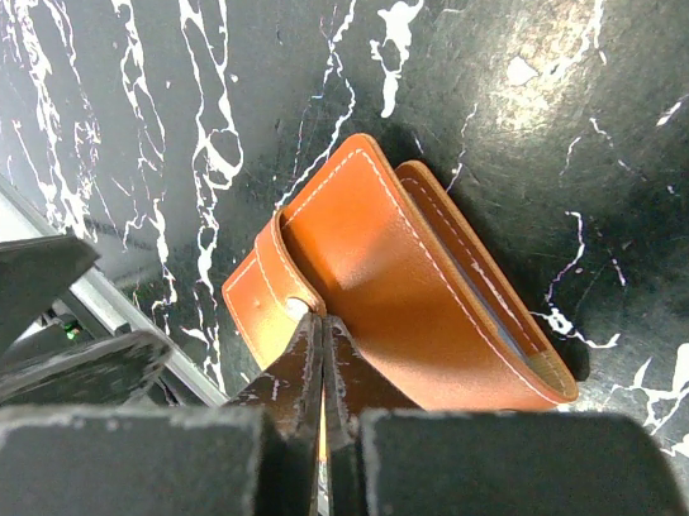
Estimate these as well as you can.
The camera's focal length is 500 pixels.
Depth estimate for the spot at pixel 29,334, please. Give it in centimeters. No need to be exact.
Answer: From the viewpoint of this photo, the spot at pixel 29,334 is 32 centimeters away.
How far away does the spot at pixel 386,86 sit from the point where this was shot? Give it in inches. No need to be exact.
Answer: Seen from the camera, the spot at pixel 386,86 lies at a depth of 5 inches.
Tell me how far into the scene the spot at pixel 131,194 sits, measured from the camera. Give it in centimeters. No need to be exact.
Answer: The distance from the camera to the spot at pixel 131,194 is 24 centimeters.
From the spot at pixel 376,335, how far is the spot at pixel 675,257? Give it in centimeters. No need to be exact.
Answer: The Euclidean distance from the spot at pixel 376,335 to the spot at pixel 675,257 measures 7 centimeters.
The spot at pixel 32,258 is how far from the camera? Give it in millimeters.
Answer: The spot at pixel 32,258 has a depth from the camera of 177 millimeters.
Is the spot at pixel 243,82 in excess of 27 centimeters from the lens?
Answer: no
